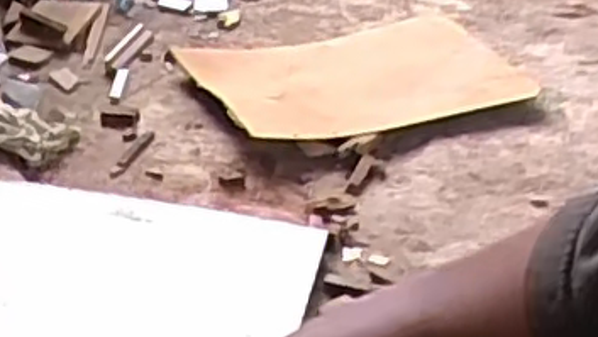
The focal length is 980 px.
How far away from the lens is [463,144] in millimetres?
1576

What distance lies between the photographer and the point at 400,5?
2034 mm

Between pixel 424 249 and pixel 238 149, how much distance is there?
0.339 meters

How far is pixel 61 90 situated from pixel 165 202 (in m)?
0.422

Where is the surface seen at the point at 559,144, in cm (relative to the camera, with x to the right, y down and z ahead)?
(40.2, -3.8, 158.6)

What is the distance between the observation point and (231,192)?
1.461 meters

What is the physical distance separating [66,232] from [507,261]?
1015mm

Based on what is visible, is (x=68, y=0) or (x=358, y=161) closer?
(x=358, y=161)

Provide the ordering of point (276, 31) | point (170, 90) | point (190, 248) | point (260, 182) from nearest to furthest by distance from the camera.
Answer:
point (190, 248)
point (260, 182)
point (170, 90)
point (276, 31)

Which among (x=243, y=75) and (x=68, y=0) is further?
(x=68, y=0)

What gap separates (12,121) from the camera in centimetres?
152.1

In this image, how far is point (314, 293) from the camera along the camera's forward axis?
4.278 ft

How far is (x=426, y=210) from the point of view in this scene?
1.447 m

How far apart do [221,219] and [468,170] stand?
1.308 feet

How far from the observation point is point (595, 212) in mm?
368

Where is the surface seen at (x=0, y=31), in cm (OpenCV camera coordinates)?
(-57.8, -26.7, 185.0)

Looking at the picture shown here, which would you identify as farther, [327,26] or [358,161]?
[327,26]

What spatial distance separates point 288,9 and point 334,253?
0.795 m

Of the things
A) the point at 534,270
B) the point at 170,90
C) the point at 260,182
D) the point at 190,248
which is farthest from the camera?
the point at 170,90

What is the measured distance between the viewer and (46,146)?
4.969 ft

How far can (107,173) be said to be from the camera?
1491mm

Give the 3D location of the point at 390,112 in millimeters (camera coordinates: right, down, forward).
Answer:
(145, -90, 1608)

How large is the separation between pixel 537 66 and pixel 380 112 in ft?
1.202
